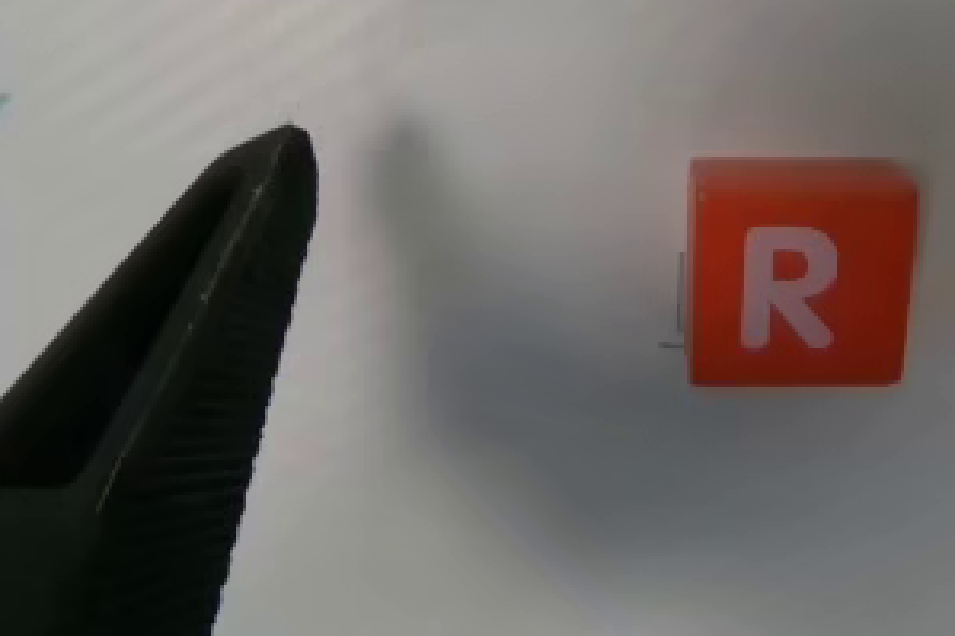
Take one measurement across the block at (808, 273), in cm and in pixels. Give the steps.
True span ~ 3.0 cm
Opposite edges: (687, 269), (911, 277)
Span in pixels = sqrt((911 - 687)**2 + (277 - 269)**2) = 224 px
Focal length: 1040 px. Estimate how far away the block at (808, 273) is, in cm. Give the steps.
Distance = focal length * true span / span in pixels = 1040 * 3.0 / 224 = 13.9 cm
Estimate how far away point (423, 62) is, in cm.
14.4
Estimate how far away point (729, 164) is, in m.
0.146
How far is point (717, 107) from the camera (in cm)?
14.7
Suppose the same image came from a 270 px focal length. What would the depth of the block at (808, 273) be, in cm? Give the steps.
Distance = focal length * true span / span in pixels = 270 * 3.0 / 224 = 3.6 cm
